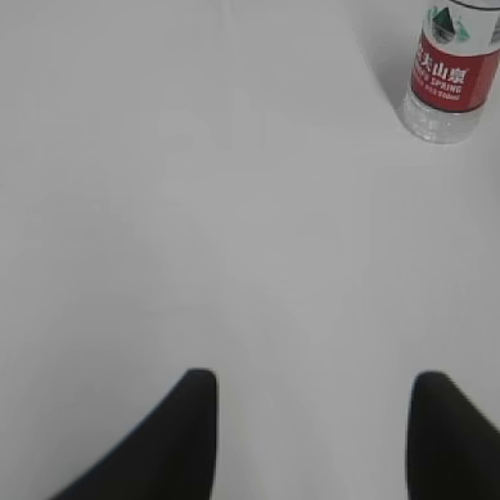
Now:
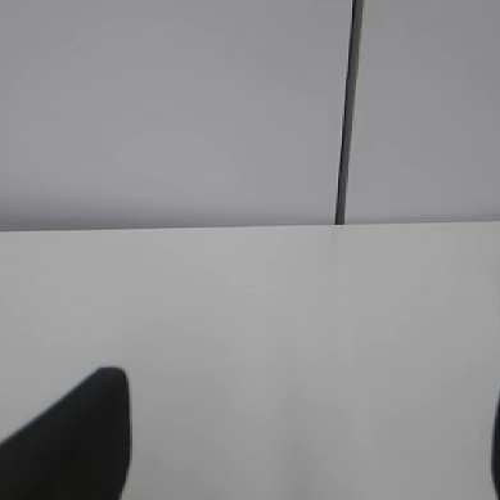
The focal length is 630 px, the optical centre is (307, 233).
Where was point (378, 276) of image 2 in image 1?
[254, 2]
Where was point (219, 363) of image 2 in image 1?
[134, 66]
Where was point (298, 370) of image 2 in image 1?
[195, 66]
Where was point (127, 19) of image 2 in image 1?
out of view
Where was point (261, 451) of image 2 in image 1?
[173, 113]
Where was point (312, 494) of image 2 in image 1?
[211, 131]
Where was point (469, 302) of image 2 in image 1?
[324, 14]
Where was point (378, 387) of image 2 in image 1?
[255, 72]
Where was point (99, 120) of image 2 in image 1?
out of view
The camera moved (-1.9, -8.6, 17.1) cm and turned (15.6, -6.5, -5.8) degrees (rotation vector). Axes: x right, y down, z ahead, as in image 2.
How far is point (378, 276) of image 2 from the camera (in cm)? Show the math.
Match in image 1: (254, 2)
Lens distortion: small
Without the rotation = (254, 2) rotated by (-15.6, 6.5, 5.8) degrees = (341, 183)
Parallax in y = 183 - 276 = -93 px
Pixels from centre = 183 - 233 = -50 px
Depth = (focal length × move down - pixels from centre × move ahead) / parallax = (630 × (-8.6) - (-50) × 17.1) / (-93) = (-5418 - (-855)) / (-93) = -4563 / (-93) = 49.1 cm
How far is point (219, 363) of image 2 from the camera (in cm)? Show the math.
Match in image 1: (134, 66)
Lens distortion: small
Without the rotation = (134, 66) rotated by (-15.6, 6.5, 5.8) degrees = (222, 231)
Parallax in y = 231 - 363 = -132 px
Pixels from centre = 231 - 233 = -2 px
Depth = (focal length × move down - pixels from centre × move ahead) / parallax = (630 × (-8.6) - (-2) × 17.1) / (-132) = (-5418 - (-34.2)) / (-132) = -5383.8 / (-132) = 40.8 cm
